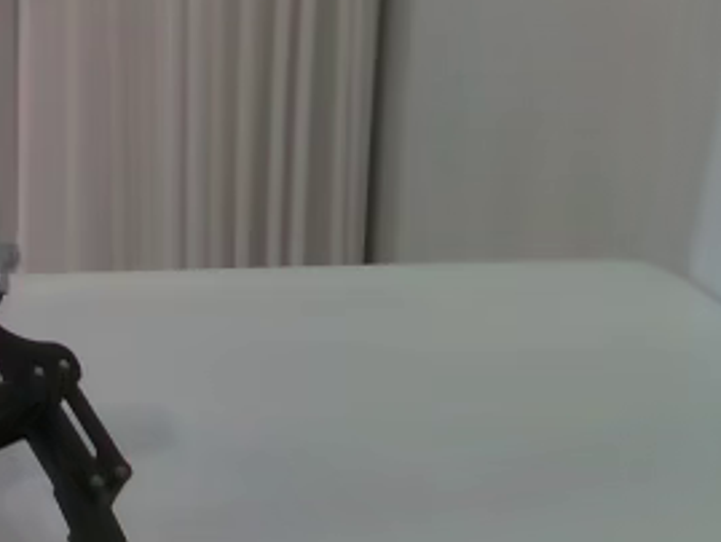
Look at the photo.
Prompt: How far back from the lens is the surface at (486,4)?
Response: About 1317 mm

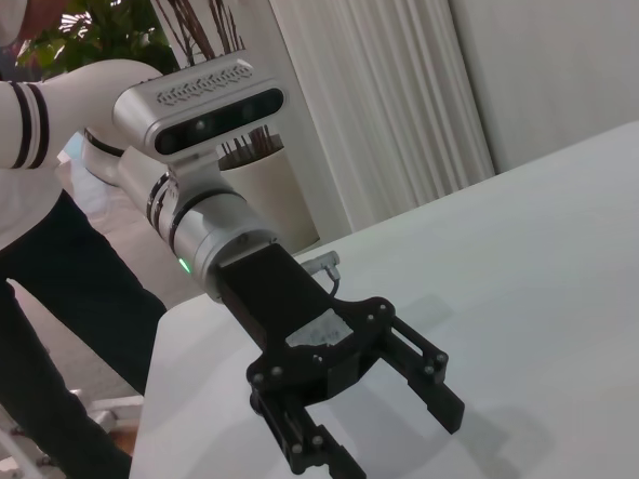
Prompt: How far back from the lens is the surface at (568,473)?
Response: About 330 mm

